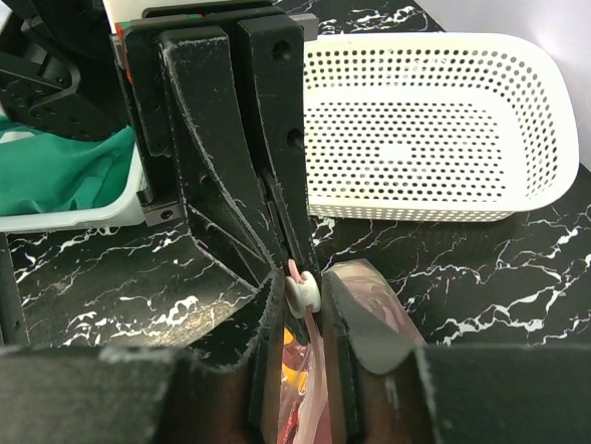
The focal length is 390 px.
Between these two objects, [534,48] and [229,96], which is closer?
[229,96]

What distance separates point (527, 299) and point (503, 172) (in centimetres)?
16.0

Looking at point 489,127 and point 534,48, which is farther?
point 489,127

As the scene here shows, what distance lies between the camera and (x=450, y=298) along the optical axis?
0.435 m

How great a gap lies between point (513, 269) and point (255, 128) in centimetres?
40.5

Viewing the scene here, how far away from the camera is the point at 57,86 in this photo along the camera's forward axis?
220 mm

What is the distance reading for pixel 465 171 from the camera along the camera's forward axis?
0.490 meters

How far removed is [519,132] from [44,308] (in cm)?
63.7

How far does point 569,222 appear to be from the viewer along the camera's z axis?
45.3 cm

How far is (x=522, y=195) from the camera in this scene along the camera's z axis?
461 millimetres

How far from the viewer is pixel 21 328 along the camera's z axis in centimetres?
48.4

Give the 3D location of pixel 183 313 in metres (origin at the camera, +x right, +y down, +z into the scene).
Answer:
(-0.133, 0.109, 0.467)

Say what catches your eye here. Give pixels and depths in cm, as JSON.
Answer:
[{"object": "white basket", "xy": [433, 124], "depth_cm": 52.4}]

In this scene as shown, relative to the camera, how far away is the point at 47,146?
42.7 cm

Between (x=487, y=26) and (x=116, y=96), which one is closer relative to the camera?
(x=116, y=96)

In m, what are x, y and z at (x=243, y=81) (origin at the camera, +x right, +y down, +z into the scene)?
(-0.018, -0.049, 0.139)

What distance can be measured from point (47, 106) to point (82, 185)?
236 mm

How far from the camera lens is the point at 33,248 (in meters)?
0.528
